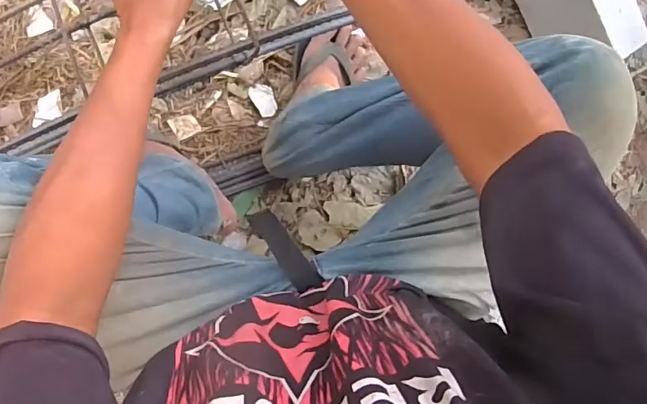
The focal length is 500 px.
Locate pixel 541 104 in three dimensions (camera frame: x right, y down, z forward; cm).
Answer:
(13.9, -5.8, 28.8)

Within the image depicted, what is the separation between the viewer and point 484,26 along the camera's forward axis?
11.57 inches

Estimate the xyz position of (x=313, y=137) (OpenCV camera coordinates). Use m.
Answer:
(-0.012, -0.082, 0.643)

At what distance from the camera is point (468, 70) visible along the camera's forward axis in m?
0.297

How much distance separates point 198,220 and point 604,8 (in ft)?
2.148

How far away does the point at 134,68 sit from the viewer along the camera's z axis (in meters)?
0.349

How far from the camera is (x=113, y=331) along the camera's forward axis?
1.280 feet

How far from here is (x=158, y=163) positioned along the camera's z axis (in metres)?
0.605

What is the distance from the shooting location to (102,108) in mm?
337

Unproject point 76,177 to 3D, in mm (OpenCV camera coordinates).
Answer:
(-169, -17, 317)

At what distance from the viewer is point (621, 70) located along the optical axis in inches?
15.80

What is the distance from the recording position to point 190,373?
1.024ft

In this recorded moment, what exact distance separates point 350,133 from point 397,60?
0.961ft

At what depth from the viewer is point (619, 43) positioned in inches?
24.38
